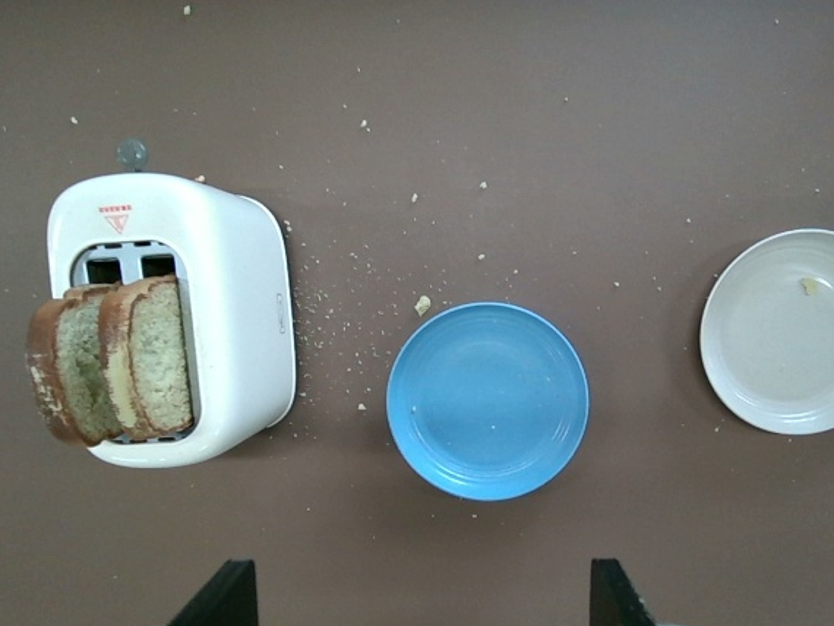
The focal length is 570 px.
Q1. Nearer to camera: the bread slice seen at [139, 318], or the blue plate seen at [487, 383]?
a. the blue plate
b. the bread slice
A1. b

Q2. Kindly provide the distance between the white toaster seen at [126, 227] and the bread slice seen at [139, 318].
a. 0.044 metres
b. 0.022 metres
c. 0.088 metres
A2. c

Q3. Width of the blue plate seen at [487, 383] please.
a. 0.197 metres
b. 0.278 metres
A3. a

